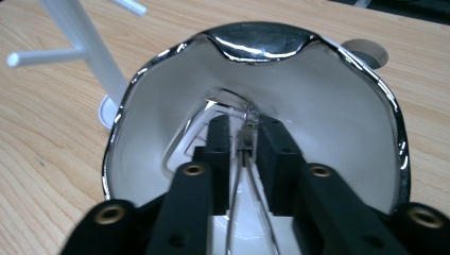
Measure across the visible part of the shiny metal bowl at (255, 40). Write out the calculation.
Physical size: about 12.6 cm
Edge pixels: (118, 112), (403, 119)
Size in pixels = sqrt((403 - 118)^2 + (119 - 112)^2) = 285 px
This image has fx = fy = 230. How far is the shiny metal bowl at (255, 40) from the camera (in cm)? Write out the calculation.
Distance = focal length * physical size / size in pixels = 230 * 12.6 / 285 = 10.2 cm
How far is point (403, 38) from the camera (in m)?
0.26
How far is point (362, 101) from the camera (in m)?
0.09
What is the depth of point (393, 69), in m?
0.23
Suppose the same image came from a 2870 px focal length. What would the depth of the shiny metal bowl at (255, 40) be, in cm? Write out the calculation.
Distance = focal length * physical size / size in pixels = 2870 * 12.6 / 285 = 126.9 cm
